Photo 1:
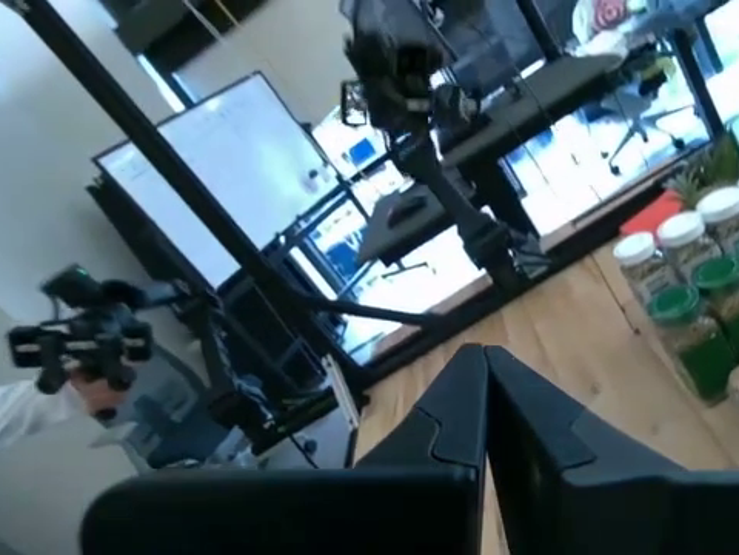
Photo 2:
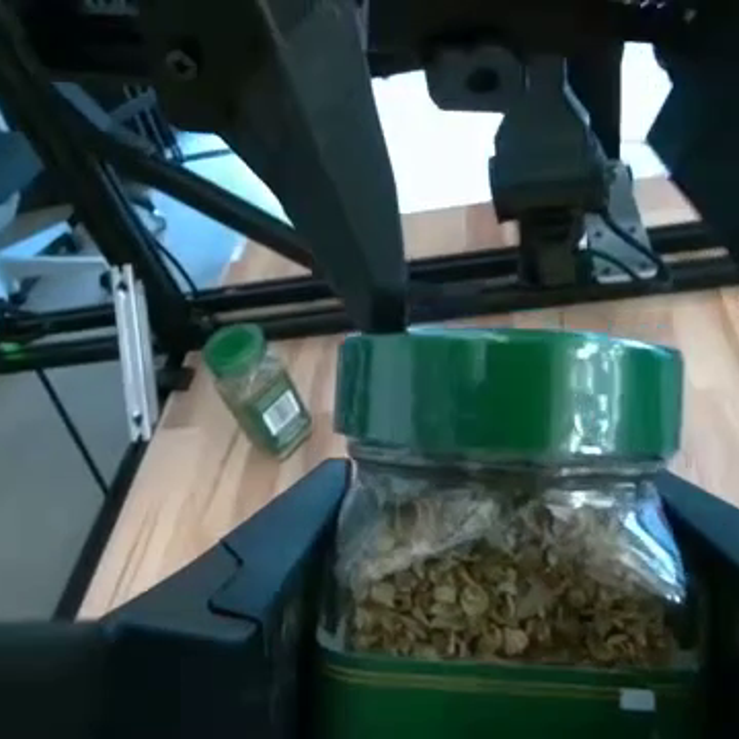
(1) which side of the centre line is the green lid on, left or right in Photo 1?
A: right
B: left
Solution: A: right
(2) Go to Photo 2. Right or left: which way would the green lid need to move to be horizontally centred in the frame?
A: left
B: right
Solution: A: left
